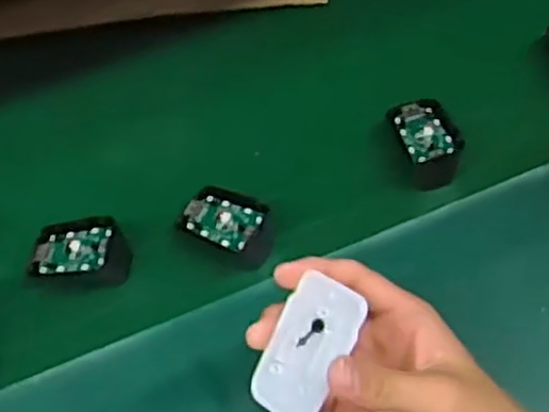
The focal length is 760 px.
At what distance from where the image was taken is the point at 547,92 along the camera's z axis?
58.7 centimetres

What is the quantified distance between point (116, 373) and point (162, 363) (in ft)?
0.104

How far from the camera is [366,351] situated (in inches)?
16.25

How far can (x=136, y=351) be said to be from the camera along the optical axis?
51.3 cm

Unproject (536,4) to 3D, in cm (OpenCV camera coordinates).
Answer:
(22.1, -16.9, 61.3)

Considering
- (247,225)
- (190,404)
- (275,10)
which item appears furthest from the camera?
(275,10)

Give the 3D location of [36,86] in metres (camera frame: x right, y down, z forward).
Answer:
(-0.208, -0.105, 0.676)

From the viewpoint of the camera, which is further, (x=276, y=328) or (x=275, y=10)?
(x=275, y=10)

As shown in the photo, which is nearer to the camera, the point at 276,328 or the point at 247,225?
the point at 276,328

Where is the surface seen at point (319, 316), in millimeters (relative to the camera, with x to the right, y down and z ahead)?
(22, 53, 368)

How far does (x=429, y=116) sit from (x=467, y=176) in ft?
0.175

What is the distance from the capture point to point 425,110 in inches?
22.35

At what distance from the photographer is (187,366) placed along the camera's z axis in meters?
0.491

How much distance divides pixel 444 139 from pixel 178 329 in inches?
8.93

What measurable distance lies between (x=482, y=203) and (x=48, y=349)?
31.7cm

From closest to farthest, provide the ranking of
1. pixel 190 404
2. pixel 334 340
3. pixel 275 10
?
pixel 334 340
pixel 190 404
pixel 275 10

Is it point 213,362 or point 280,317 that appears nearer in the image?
point 280,317

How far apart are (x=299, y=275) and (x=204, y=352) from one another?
13.6cm

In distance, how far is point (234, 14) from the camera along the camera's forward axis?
2.228 ft

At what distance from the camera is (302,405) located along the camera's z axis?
14.19 inches

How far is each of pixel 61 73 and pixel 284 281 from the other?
38.6 centimetres

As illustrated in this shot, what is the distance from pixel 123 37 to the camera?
0.687 m

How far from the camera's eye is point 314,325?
0.368 meters
